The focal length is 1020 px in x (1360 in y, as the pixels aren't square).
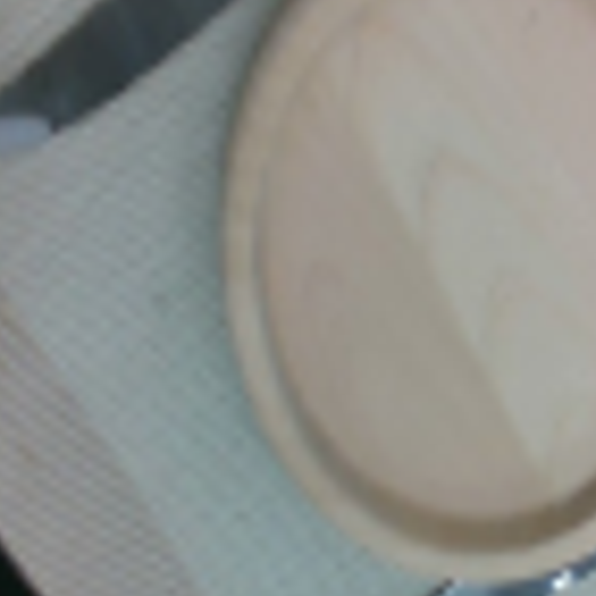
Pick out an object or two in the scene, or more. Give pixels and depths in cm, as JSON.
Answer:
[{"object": "grey blade", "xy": [146, 20], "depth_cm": 24.6}]

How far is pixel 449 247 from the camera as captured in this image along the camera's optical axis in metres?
0.249

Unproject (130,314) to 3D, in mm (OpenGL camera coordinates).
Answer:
(-44, -3, -273)

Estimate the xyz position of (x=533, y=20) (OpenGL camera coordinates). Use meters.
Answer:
(0.053, 0.046, -0.229)

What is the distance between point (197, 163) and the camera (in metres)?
0.258

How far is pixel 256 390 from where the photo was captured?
256 millimetres

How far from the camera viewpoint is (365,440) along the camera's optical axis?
263mm

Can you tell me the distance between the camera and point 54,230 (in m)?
0.268

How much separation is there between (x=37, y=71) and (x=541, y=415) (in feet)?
0.456

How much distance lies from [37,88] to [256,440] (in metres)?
0.088

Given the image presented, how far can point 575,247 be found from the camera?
0.246 m

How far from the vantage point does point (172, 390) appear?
0.279 m

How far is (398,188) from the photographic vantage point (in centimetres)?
24.5

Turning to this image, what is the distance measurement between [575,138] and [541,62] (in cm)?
1.6

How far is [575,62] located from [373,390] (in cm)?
7.8
